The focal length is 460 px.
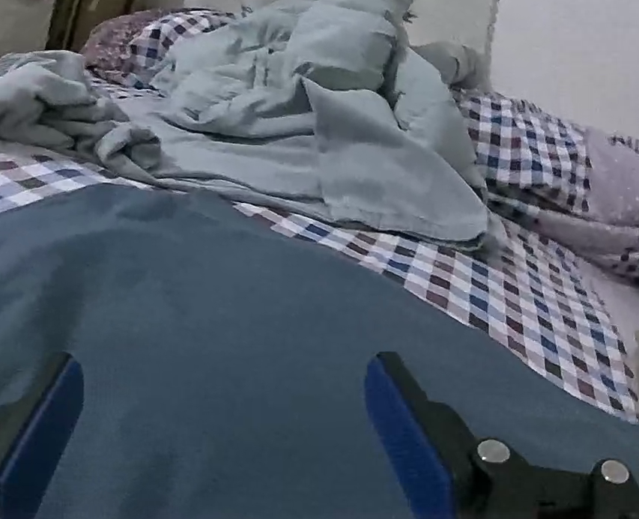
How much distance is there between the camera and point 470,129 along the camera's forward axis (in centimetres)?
89.9

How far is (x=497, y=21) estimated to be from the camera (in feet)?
3.994

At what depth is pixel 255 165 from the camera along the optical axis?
59.5 cm

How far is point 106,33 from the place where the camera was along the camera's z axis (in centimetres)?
98.2

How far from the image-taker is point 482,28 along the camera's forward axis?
1237 millimetres

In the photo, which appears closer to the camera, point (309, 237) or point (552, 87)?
point (309, 237)

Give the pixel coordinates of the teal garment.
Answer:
[234, 353]

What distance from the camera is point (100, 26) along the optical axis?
1042 mm

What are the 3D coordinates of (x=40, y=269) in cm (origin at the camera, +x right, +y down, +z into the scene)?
(-15.8, 0.7, 22.9)

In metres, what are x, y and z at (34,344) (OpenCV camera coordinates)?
(-0.136, 0.044, 0.190)

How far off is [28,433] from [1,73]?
607 mm

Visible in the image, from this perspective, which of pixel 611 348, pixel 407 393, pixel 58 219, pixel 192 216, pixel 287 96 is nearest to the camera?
pixel 407 393

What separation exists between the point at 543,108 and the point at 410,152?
920 millimetres

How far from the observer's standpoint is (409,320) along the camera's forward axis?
0.335 metres

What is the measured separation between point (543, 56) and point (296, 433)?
141.2cm

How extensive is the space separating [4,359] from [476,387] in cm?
28.0

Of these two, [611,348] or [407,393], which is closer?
[407,393]

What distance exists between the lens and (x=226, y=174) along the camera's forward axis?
53.8cm
